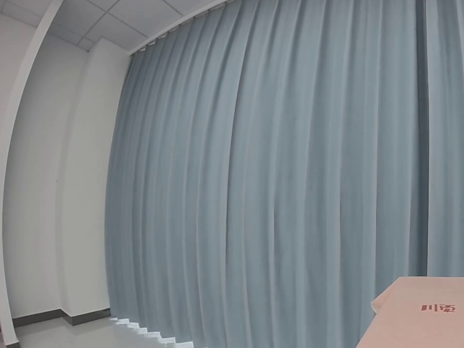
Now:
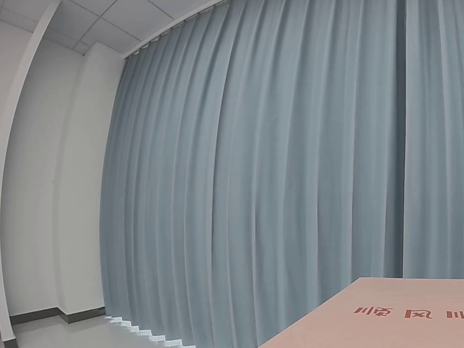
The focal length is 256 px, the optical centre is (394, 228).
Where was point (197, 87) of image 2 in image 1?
[209, 85]
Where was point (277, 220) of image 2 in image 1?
[296, 220]
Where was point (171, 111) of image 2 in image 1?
[182, 109]
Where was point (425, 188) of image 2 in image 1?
[447, 190]
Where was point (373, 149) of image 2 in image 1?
[396, 150]
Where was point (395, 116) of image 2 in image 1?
[417, 118]
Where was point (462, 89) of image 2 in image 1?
out of view
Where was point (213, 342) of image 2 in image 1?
[226, 344]
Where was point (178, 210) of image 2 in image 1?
[190, 209]
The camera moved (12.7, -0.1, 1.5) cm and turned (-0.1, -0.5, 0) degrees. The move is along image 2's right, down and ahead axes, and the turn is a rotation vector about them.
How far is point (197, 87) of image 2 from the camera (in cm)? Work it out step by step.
Same point in image 1: (209, 85)
Lens distortion: too large to triangulate
Depth ≈ 143.9 cm
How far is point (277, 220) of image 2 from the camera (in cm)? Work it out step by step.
Same point in image 1: (296, 220)
Lens distortion: too large to triangulate
Depth ≈ 136.0 cm
